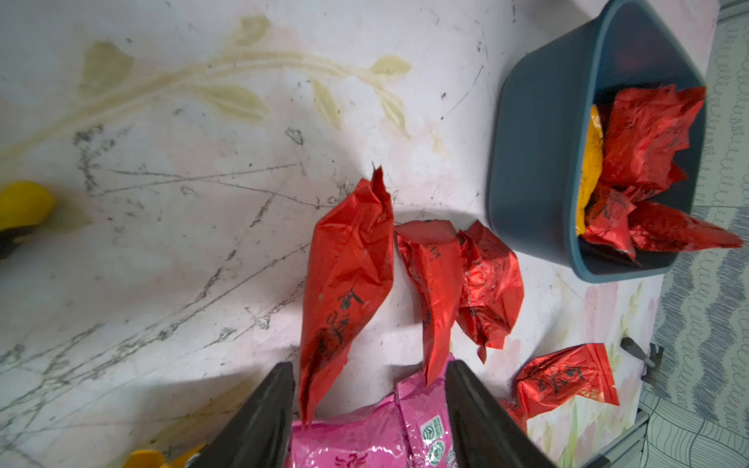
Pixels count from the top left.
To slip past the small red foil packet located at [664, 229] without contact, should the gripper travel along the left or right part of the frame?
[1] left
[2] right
[1] left
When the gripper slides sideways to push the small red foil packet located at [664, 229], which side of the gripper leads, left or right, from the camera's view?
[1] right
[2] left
[1] right
